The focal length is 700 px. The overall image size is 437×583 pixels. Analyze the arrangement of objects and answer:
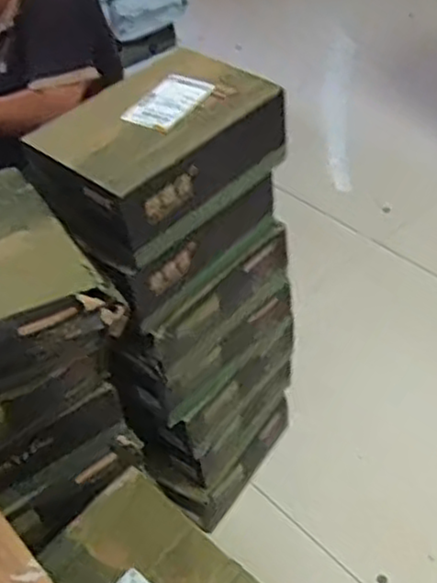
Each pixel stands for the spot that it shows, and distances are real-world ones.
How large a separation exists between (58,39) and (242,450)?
3.512ft

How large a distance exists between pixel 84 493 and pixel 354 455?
70.2 centimetres

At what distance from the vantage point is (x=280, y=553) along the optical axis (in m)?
1.403

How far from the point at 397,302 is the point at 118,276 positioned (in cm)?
107.3

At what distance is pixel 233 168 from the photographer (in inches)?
40.67

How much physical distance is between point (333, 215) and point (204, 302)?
1185 millimetres

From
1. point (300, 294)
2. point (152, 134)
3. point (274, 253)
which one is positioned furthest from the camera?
point (300, 294)

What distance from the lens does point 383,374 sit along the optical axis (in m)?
1.685

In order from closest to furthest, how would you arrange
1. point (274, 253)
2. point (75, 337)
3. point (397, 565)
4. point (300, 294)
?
point (75, 337), point (274, 253), point (397, 565), point (300, 294)

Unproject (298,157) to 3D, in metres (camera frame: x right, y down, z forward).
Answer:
(0.252, -0.419, 2.225)

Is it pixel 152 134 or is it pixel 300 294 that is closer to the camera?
pixel 152 134

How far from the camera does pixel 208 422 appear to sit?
129.1cm

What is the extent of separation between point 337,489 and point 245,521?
21.5 centimetres

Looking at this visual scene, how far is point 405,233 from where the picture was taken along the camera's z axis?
2.087 metres

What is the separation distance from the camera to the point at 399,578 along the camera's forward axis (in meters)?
1.349

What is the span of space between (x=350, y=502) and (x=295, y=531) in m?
0.137

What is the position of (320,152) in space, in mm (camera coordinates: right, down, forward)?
(326, -439, 2256)

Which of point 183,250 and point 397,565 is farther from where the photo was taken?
point 397,565

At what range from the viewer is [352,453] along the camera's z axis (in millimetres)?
1569

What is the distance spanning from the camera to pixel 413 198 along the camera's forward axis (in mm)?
2195

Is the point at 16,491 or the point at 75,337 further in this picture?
the point at 16,491

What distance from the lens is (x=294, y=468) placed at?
5.048ft

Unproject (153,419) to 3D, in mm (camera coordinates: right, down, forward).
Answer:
(-117, 231, 1265)
